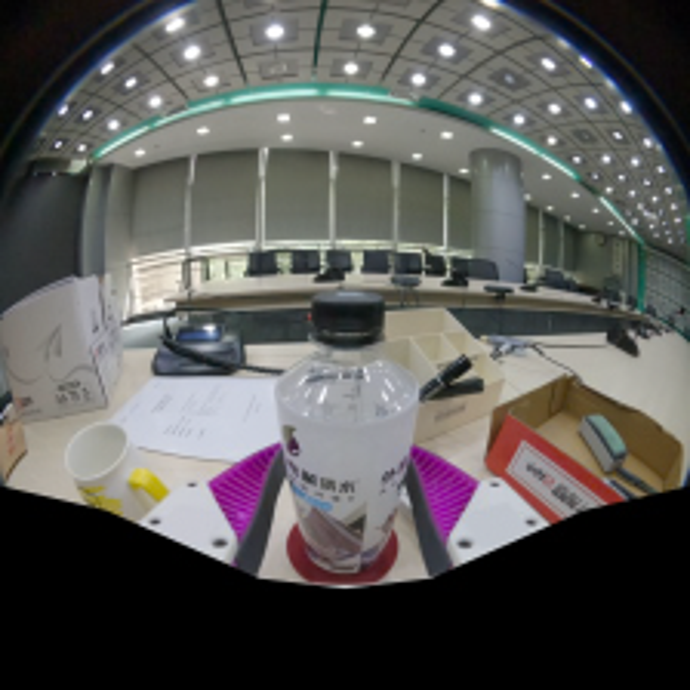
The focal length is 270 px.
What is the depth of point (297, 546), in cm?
16.4
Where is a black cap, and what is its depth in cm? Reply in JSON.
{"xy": [340, 318], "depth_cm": 9.7}
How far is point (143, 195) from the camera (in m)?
3.307
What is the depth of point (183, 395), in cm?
37.6
